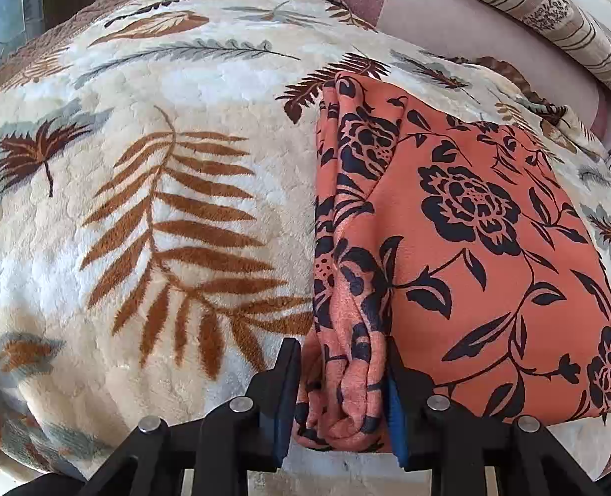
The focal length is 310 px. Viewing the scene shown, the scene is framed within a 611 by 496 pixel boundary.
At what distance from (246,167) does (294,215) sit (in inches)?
1.81

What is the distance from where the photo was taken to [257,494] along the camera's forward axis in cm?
9.6

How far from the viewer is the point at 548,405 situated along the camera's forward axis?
0.104 m

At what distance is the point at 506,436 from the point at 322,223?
12.0cm

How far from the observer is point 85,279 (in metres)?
0.122

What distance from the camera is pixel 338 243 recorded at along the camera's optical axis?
0.126 m

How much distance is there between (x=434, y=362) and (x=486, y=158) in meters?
0.166

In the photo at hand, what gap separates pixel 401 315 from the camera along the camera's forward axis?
12.2cm

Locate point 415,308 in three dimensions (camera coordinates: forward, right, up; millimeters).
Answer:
(123, 47, -26)

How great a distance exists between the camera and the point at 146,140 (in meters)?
0.174

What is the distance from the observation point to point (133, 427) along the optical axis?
0.096 metres

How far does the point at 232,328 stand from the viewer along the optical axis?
128mm

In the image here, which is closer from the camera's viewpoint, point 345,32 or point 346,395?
point 346,395

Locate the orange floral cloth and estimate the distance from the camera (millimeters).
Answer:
(461, 245), 143 millimeters

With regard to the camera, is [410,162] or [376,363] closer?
[376,363]

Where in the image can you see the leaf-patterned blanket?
[138, 205]

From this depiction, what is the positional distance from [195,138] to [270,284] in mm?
117

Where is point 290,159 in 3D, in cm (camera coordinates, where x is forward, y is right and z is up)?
(20.2, -1.1, 6.0)

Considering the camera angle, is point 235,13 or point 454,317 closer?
point 454,317
